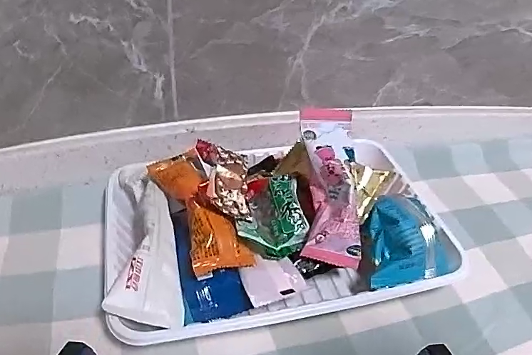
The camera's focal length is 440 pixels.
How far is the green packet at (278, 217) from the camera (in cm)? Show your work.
True size ≈ 5.5 cm
Edge pixels: (254, 195), (304, 242)
Apparent size = √((304 − 254)² + (242 − 195)²) = 69 px
Depth = focal length × true size ÷ apparent size = 440 × 5.5 ÷ 69 = 35.1 cm
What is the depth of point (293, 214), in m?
0.329
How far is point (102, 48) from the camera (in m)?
0.348
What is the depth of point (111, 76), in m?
0.368
